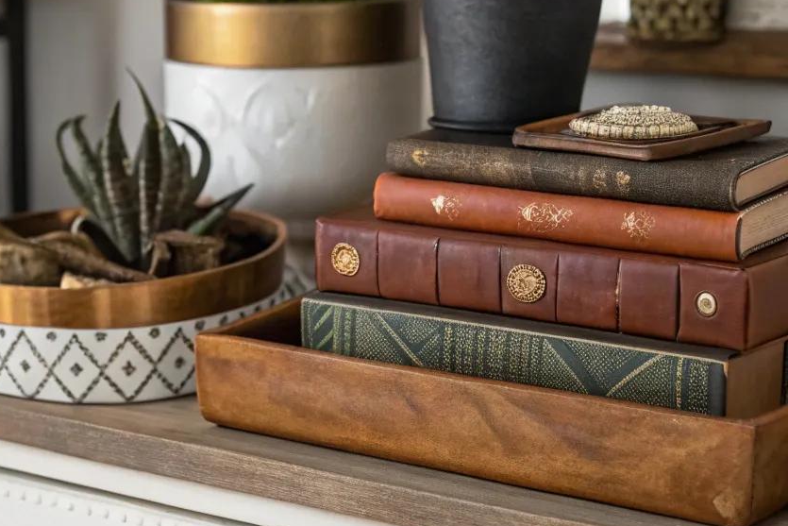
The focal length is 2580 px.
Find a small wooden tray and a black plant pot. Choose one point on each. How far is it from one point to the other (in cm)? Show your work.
Small wooden tray: pixel (638, 145), depth ≈ 161.0 cm
Black plant pot: pixel (509, 44), depth ≈ 174.4 cm
Offset across the image ≈ 10.1 cm
Depth offset = 174.4 − 161.0 = 13.4 cm
Distance = √(offset across the image² + depth offset²) = √(10.1² + 13.4²) = 16.8 cm
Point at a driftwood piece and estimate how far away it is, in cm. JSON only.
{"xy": [32, 254], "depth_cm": 181.4}
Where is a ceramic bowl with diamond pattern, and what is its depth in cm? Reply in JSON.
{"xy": [76, 356], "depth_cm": 177.9}
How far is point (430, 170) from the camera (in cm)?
168.8
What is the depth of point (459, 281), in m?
1.655
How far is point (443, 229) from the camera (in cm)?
167.8
